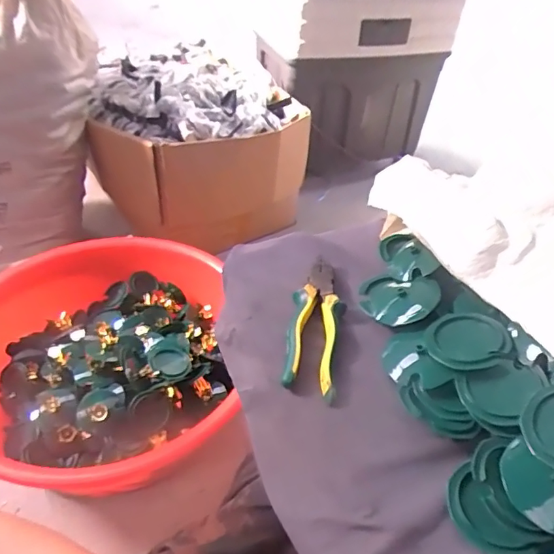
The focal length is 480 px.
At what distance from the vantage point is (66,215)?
1212 millimetres

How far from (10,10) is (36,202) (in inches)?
15.47

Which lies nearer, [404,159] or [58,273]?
[404,159]

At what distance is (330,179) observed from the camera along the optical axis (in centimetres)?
164.4

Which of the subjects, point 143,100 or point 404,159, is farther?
point 143,100

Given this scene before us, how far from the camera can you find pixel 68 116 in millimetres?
1052

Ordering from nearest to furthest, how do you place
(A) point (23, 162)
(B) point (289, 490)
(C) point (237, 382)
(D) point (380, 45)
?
(B) point (289, 490) < (C) point (237, 382) < (A) point (23, 162) < (D) point (380, 45)

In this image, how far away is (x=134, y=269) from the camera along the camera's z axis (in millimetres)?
1098

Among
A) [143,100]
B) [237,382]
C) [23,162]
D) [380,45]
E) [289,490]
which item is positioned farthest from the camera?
[380,45]

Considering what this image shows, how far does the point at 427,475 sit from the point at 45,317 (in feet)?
2.950

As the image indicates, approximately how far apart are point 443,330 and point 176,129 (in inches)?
34.65

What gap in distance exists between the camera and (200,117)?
1133 millimetres

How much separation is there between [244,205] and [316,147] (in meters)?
0.433

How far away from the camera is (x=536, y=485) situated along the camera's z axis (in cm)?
42.6

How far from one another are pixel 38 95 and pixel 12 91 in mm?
58

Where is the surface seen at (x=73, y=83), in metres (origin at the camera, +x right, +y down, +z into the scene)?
(-0.439, -0.417, 1.028)

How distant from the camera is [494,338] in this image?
0.460 metres

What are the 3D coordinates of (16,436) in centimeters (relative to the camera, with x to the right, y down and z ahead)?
(-45.3, 27.8, 82.9)

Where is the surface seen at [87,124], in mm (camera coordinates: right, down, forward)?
(-450, -363, 1135)

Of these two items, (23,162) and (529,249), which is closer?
(529,249)

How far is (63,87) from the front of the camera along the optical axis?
3.339 ft

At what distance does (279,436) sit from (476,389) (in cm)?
19.0

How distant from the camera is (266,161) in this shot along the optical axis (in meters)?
1.204
